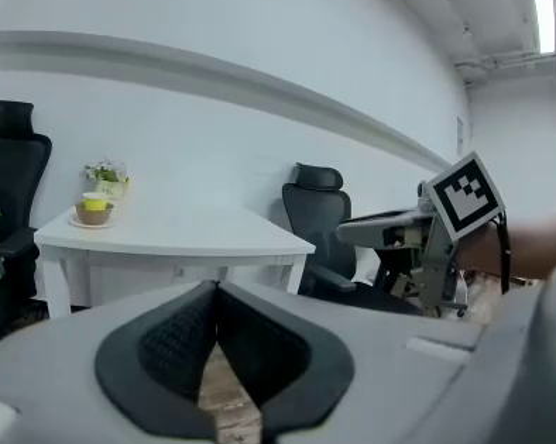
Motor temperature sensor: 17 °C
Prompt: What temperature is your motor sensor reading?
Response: 17 °C

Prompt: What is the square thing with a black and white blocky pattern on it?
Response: A fiducial marker tag

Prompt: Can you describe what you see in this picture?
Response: Past the dark gripper fingers in front, there is a white table with a potted plant and a bowl on a plate, black office chairs on both sides of it, and another gripper device with a patterned marker on the right.

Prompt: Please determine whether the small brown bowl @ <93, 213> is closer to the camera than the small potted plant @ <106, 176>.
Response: yes

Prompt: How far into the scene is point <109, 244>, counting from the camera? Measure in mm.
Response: 396

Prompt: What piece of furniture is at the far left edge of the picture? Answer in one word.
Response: Chair

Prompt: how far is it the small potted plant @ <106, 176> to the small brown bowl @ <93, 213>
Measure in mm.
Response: 396

